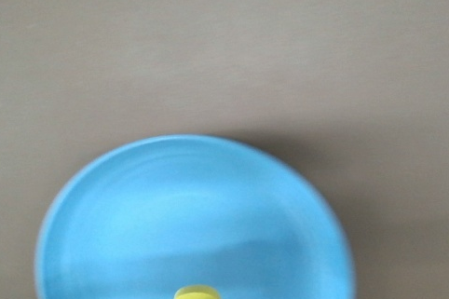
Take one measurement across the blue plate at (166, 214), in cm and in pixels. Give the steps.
True size ≈ 19.0 cm
Edge pixels: (36, 251), (348, 246)
Size in the image = sqrt((348 - 36)^2 + (251 - 246)^2) = 312 px
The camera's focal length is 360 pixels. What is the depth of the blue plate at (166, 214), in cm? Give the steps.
Distance = focal length * true size / size in the image = 360 * 19.0 / 312 = 21.9 cm
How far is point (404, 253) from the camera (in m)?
0.234
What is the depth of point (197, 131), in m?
0.226
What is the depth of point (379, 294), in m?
0.242
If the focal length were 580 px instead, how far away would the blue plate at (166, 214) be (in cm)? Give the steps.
Distance = focal length * true size / size in the image = 580 * 19.0 / 312 = 35.3 cm
